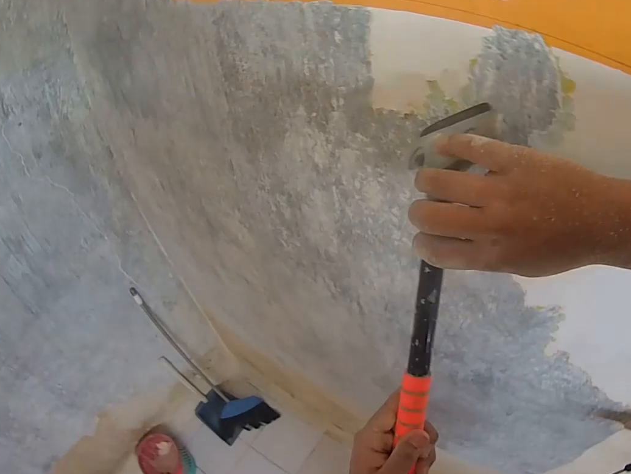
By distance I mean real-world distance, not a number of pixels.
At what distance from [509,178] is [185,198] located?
0.775 meters

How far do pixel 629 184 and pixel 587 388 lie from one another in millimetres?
388

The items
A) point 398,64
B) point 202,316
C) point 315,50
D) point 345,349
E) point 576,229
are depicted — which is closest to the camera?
point 576,229

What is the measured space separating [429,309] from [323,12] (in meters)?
0.277

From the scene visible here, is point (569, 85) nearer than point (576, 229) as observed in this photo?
No

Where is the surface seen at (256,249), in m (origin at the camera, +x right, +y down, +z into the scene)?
(-0.119, 0.026, 0.756)

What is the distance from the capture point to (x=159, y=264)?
140.3 cm

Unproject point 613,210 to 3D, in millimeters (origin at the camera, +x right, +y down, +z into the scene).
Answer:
(167, -15, 163)

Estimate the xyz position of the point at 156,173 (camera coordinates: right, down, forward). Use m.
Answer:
(-0.415, -0.158, 0.896)

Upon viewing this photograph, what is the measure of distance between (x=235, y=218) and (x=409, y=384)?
0.519m

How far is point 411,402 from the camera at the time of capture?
281mm

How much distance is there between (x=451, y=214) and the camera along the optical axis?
21.2cm

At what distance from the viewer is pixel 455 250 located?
21.9 cm

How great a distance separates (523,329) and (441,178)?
0.981 feet

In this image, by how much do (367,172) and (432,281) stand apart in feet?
0.569

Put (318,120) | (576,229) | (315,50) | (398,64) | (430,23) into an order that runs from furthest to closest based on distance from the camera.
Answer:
(318,120), (315,50), (398,64), (430,23), (576,229)

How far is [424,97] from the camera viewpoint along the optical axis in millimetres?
296

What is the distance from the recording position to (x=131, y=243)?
4.141 feet

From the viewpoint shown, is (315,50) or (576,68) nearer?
(576,68)

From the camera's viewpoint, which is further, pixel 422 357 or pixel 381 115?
pixel 381 115

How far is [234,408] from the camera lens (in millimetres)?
1800

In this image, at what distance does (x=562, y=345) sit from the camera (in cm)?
37.3

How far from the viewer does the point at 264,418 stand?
182.4 centimetres
